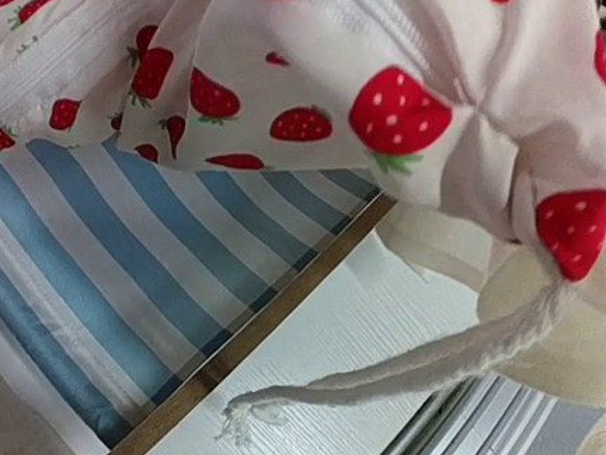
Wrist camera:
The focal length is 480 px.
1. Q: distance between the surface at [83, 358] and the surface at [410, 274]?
28.8 cm
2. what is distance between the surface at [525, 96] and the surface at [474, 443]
39.2 cm
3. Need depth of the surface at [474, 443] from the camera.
37.6 cm
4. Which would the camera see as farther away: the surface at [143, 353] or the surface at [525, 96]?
the surface at [143, 353]
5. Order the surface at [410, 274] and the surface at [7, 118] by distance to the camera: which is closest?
the surface at [7, 118]
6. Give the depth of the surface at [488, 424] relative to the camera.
38.7 cm
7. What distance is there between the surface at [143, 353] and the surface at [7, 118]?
15.1 cm
